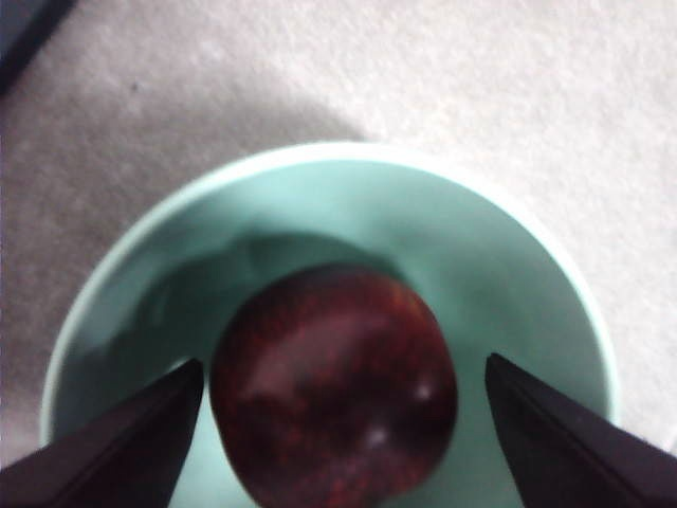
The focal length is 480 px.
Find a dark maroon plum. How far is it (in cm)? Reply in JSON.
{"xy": [333, 387], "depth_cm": 10.0}
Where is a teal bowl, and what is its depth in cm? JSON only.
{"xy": [349, 201], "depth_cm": 12.5}
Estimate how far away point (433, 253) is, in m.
0.142
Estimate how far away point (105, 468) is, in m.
0.081
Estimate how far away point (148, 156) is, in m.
0.148
